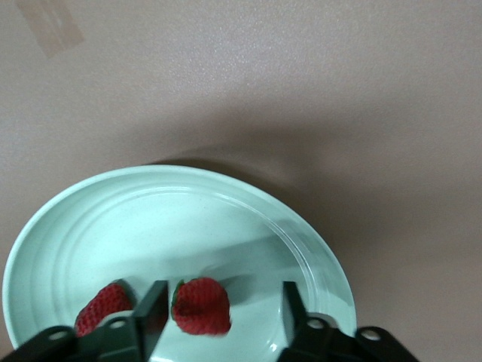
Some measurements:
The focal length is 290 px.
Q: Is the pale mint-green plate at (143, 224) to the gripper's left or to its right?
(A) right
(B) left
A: B
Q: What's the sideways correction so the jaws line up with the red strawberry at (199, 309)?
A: Left 1.2 centimeters.
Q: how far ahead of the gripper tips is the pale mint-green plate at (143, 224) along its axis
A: 0.6 centimeters.
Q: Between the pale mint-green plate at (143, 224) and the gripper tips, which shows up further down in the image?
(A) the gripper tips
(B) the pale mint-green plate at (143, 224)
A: A
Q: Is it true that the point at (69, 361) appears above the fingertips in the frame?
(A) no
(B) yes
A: A
